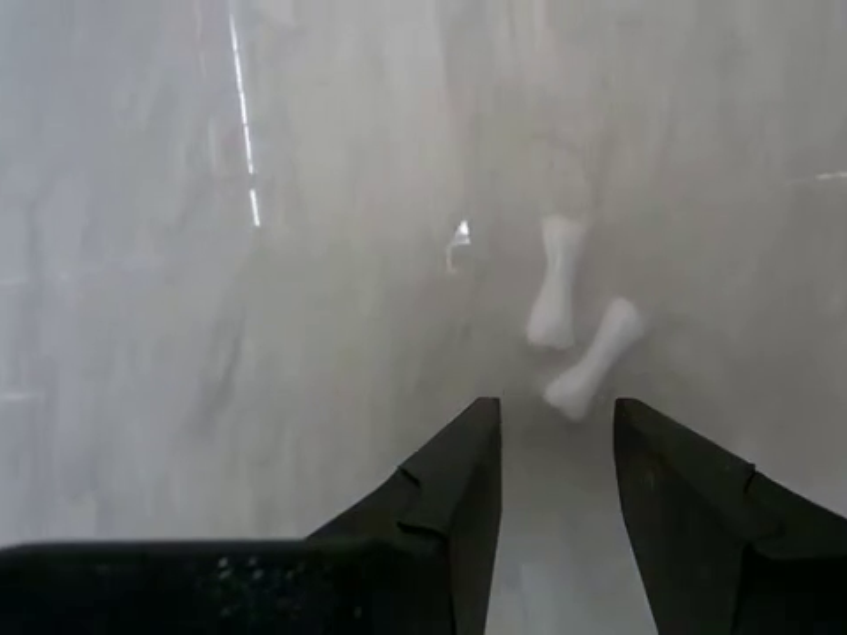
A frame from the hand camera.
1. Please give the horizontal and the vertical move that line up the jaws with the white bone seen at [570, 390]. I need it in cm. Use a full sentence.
Lining up the fingers on the white bone seen at [570, 390] means moving them 0.2 cm right and 0.3 cm up.
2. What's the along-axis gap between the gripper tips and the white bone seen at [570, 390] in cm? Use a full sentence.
In the gripper's forward direction, the gap from the tips to the white bone seen at [570, 390] measures 0.7 cm.
